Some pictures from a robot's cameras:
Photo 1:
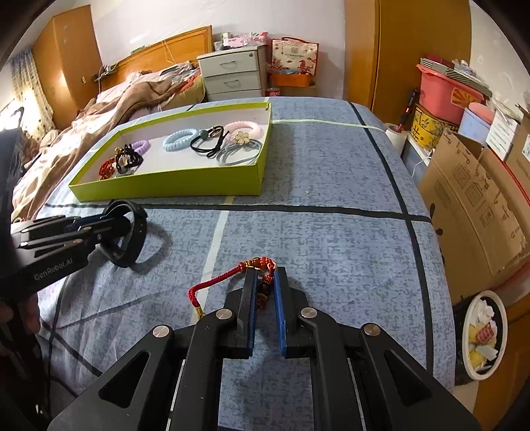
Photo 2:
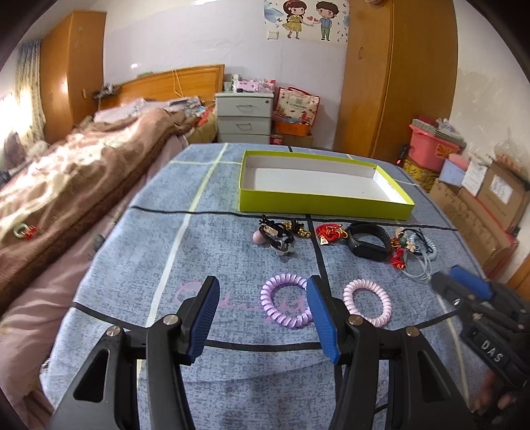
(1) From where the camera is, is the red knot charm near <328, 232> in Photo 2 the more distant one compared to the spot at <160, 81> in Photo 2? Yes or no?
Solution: no
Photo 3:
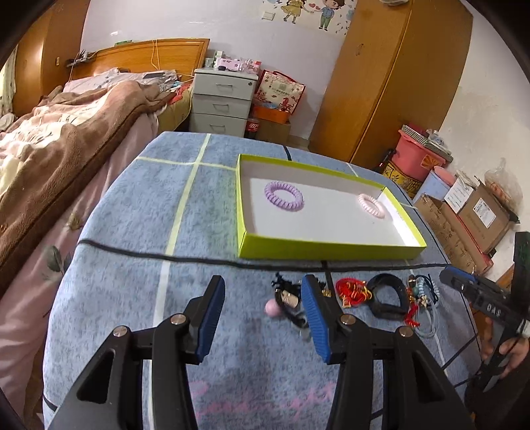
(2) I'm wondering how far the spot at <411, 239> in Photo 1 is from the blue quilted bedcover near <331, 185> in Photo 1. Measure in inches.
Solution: approximately 3.4 in
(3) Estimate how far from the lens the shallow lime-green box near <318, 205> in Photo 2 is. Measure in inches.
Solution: approximately 10.2 in
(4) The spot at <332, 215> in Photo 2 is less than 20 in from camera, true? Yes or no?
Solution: yes
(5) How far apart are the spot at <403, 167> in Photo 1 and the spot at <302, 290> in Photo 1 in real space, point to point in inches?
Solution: approximately 7.2 in
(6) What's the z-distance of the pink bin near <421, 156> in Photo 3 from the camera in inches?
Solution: approximately 31.2 in
